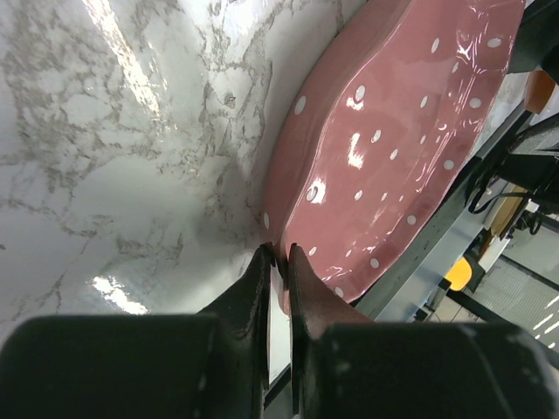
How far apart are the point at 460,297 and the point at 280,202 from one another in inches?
144.26

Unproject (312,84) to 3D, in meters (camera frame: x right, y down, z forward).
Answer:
(0.010, -0.044, 0.118)

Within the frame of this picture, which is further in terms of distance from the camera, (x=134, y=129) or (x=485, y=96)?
(x=485, y=96)

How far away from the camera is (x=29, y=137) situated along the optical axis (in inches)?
2.80

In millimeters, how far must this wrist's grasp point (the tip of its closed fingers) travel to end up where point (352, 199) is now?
59

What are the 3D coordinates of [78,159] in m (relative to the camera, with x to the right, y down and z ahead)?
(-0.049, -0.012, 0.081)

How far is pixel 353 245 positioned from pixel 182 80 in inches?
6.18

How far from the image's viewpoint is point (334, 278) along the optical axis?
22.1cm

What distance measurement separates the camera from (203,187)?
11.5cm

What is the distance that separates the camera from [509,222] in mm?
869

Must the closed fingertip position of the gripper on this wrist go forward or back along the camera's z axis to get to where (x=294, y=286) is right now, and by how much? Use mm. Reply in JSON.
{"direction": "back", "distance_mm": 53}

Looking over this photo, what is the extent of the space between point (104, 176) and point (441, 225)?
465 millimetres

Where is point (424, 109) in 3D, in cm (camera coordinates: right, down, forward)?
(7.9, -5.7, 19.2)

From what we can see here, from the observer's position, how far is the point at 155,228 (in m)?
0.109

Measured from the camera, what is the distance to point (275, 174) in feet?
0.421

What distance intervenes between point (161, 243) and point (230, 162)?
36 mm

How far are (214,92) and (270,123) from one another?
2.9 centimetres

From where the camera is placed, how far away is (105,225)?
0.095 m

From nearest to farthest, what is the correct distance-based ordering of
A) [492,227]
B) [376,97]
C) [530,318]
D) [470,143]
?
[376,97] < [470,143] < [492,227] < [530,318]

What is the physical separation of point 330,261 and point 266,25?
0.141 m

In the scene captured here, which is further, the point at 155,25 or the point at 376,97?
the point at 376,97

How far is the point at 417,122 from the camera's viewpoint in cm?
19.3

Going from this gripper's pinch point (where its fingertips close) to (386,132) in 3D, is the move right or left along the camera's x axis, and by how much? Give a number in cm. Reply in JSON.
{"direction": "right", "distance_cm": 5.3}

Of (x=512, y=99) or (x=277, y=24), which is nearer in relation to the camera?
(x=277, y=24)

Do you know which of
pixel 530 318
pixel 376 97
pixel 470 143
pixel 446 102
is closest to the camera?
pixel 376 97

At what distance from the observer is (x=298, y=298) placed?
87 millimetres

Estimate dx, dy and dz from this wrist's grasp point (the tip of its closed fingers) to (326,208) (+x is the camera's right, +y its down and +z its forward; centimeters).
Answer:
(2.2, -2.0, 2.1)
